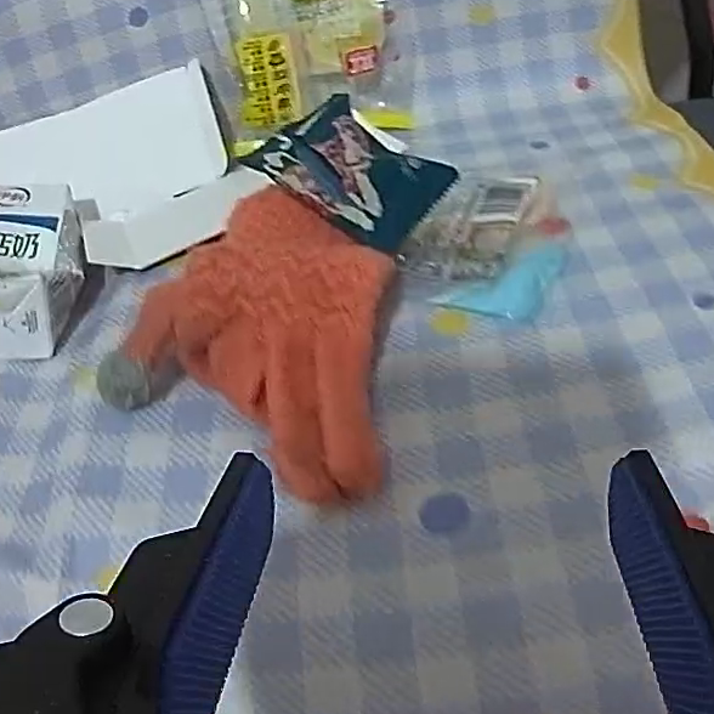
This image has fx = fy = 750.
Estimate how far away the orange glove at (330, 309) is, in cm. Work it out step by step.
True size ≈ 7.3 cm
Opposite edges: (244, 415), (379, 251)
Size in pixels = √((379 - 244)² + (415 - 251)²) = 212 px
Distance from the camera = focal length × true size / size in pixels = 750 × 7.3 / 212 = 25.8 cm
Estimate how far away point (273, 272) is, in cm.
25.1
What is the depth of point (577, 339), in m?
0.276
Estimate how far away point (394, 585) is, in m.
0.203
